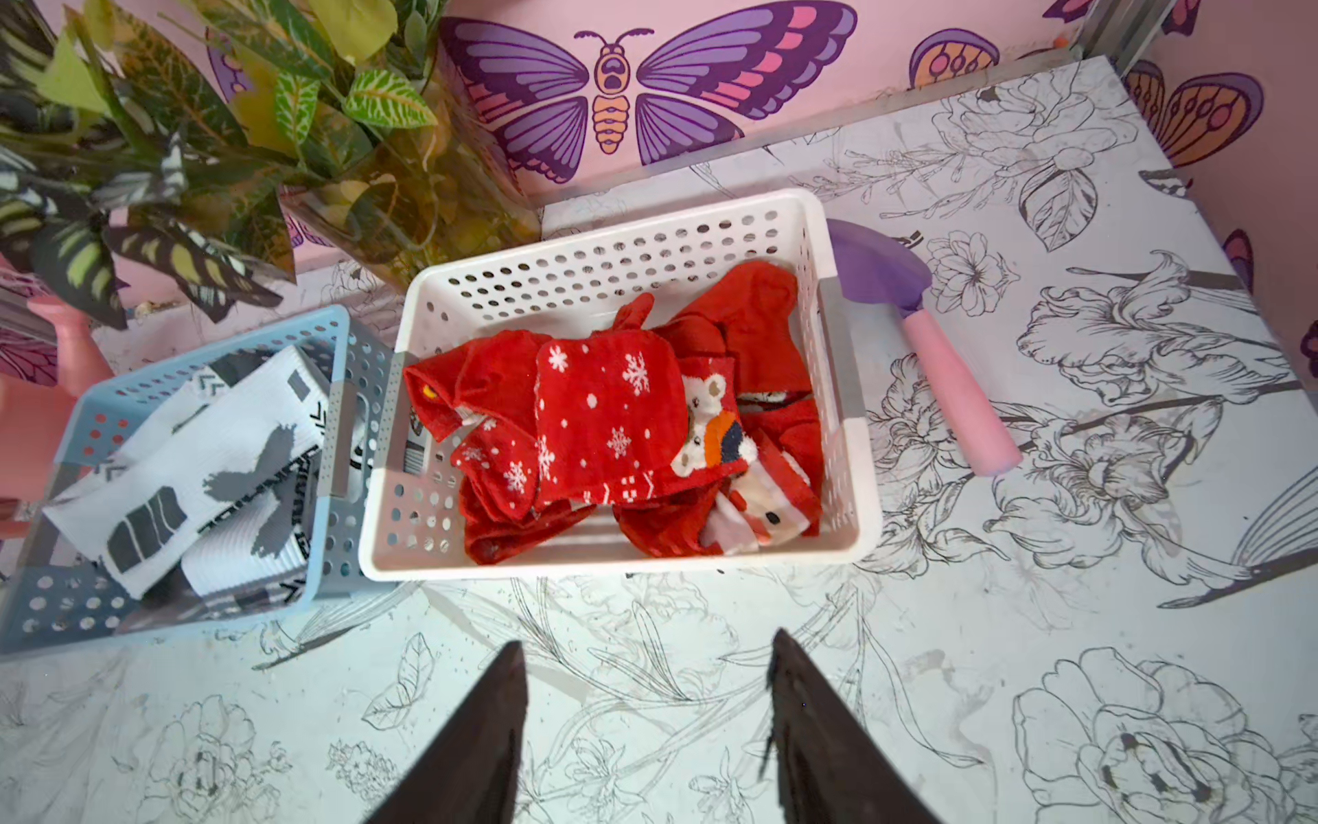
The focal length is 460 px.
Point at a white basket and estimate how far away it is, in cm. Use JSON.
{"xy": [556, 287], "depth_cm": 36.2}
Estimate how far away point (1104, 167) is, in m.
0.32
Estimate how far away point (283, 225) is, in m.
0.25
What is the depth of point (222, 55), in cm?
36.1
